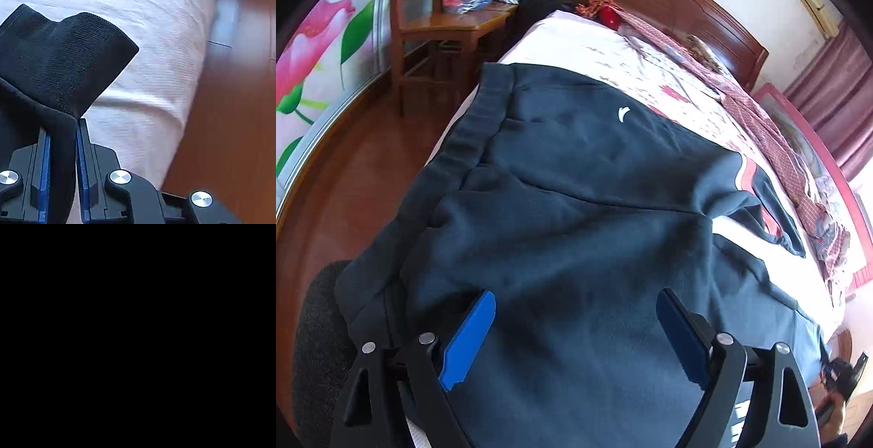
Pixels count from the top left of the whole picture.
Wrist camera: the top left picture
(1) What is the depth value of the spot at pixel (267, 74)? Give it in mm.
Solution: 748 mm.
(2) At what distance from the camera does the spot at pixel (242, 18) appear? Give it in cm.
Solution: 83.0 cm.
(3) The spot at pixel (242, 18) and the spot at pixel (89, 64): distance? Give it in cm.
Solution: 84.7 cm.
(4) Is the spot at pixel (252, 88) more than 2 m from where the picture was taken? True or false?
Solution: False.
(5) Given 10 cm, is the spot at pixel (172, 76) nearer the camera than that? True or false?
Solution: False.
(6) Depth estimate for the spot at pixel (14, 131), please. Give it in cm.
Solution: 13.6 cm.
